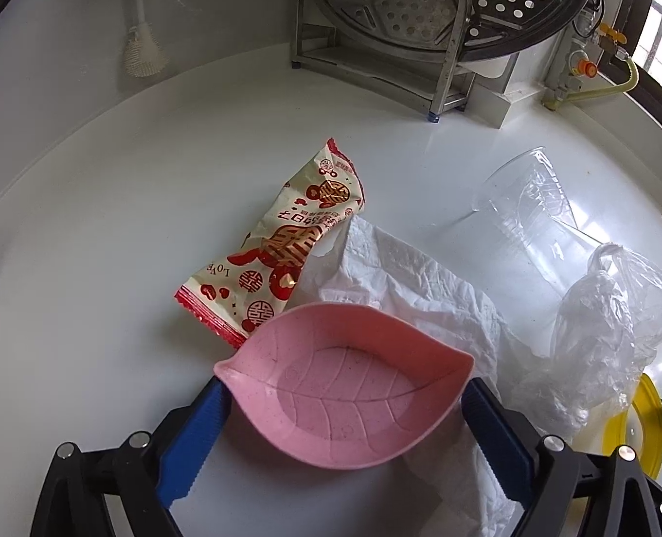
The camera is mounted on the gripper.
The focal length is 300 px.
**Could you estimate how far the red-and-cream snack wrapper at [293, 238] is from the camera? Measure in mm.**
About 128mm

**Could you estimate how far point [269, 403] is from the camera? Measure in mm.**
About 108mm

**Could you estimate how far point [372, 64] is from the camera? Measure in mm.**
About 295mm

**Could you estimate how far the pink leaf-shaped dish at [346, 398] is from the camera? Measure in mm.**
About 113mm

